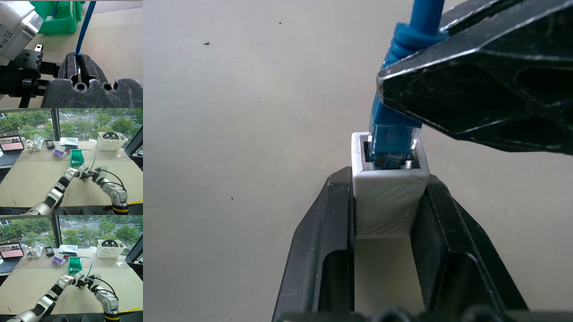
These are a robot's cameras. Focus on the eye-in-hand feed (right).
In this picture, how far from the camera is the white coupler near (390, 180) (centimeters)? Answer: 7.1 centimeters.
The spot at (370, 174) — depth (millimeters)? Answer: 70 millimeters.
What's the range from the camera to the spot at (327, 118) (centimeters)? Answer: 11.7 centimeters.
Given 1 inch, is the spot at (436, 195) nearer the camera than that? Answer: Nope.
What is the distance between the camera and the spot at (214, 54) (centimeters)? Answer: 12.3 centimeters.
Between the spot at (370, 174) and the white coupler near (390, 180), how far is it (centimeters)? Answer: 0.5 centimeters.
